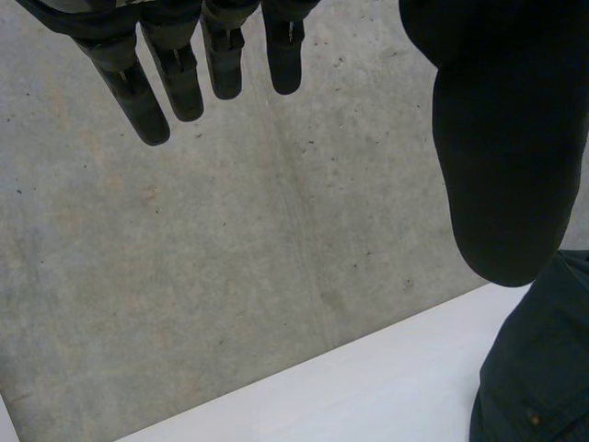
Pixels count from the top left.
- Point [85, 185]: less than 40 cm from camera? (Y/N)
= N
- What distance is there between point [438, 315] and point [85, 185] in centimetres? Number only.
= 74.0
- Which one is more in the foreground, point [349, 196] or point [98, 118]?
= point [98, 118]
- Estimate how far from the lens point [438, 315] is. I need it in centimetres. Number only.
= 77.6
- Has point [400, 320] got more than 30 cm of space between it and the camera? (Y/N)
= Y
- how far is point [400, 320] from point [476, 282] in real life
I need it in centimetres. Number only.
= 21.8
